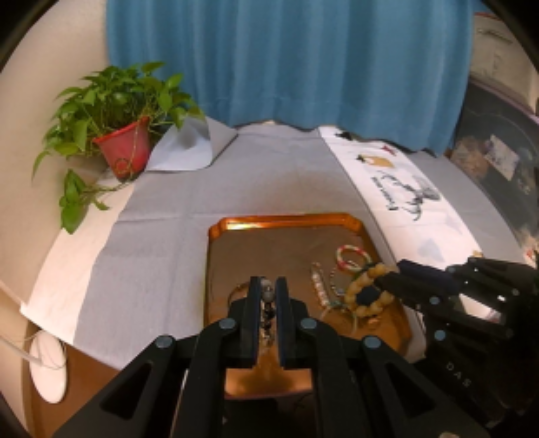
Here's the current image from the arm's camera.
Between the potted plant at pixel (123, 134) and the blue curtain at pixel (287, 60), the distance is 50 centimeters.
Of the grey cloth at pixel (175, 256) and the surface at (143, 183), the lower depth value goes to the grey cloth at pixel (175, 256).
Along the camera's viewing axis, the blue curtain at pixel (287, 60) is 47 centimeters out.
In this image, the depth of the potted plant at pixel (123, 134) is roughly 34 centimeters.
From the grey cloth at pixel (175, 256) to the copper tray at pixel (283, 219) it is 18 centimeters.
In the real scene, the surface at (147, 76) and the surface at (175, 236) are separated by 36 centimeters, point to point.
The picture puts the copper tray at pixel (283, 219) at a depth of 34 centimeters.
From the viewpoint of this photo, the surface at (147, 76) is 30 centimeters away.
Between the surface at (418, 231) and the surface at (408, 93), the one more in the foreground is the surface at (418, 231).
